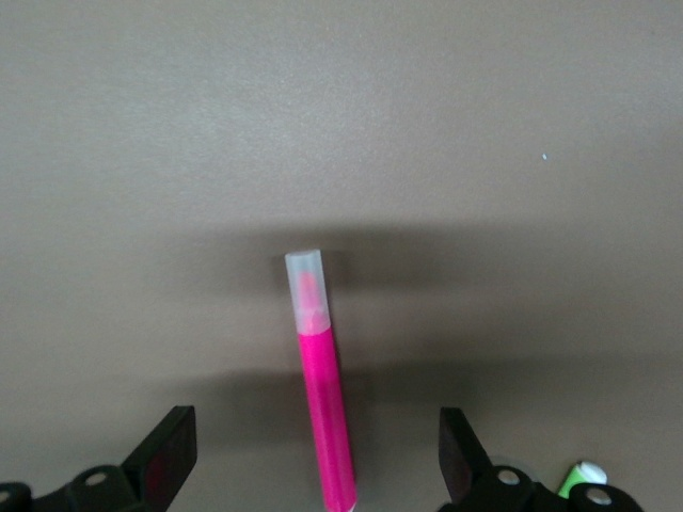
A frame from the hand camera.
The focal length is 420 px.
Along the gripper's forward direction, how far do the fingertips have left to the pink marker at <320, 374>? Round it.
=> 3 cm
